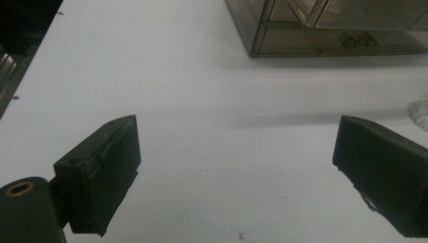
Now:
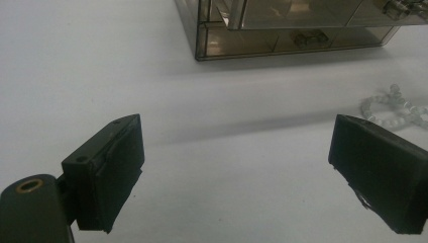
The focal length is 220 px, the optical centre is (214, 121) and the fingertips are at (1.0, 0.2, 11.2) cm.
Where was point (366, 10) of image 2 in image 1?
out of view
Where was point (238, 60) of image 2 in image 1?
[287, 59]
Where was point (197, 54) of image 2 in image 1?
[252, 51]
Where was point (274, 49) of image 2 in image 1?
[322, 50]
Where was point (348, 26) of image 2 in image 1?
[407, 30]
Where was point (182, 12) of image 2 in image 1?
[233, 13]
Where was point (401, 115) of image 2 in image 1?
out of view
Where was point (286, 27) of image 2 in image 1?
[351, 28]
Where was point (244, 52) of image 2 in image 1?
[294, 51]
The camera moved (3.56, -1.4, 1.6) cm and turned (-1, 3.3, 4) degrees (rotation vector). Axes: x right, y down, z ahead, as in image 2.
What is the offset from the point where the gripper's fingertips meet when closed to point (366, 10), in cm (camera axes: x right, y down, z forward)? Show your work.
Match in image 1: out of view, so can't triangulate
Depth ≈ 13.1 cm
Right of the camera ≈ 9.2 cm
Down from the camera ≈ -6.7 cm
From the fingertips = (right, down, depth) - fingertips = (9.2, -6.7, 13.1) - (1.0, 0.2, 11.2) = (8.2, -6.9, 1.9) cm
Is that point where the fingertips would close? no
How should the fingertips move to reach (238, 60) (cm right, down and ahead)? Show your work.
Match in image 1: (287, 59)
Lens distortion: small
Without the rotation = (287, 59) rotated by (1, -3.3, -4) degrees = (269, 51)
Shift in x = 269 - 238 = 31 px
Pixels from centre = 269 - 214 = 55 px
Depth = (focal length · move right - pixels from centre · move ahead) / shift = (220 · 3.56 - 55 · 1.6) / 31 = (783.2 - 88) / 31 = 695.2 / 31 = 22.4 cm
Right of the camera = (x - centre x) · depth / focal length = (238 - 214) · 22.4 / 220 = 2.4 cm
Down from the camera = (y - centre y) · depth / focal length = (60 - 121) · 22.4 / 220 = -6.2 cm
From the fingertips = (right, down, depth) - fingertips = (2.4, -6.2, 22.4) - (1.0, 0.2, 11.2) = (1.4, -6.4, 11.2) cm
Is that point where the fingertips would close? no
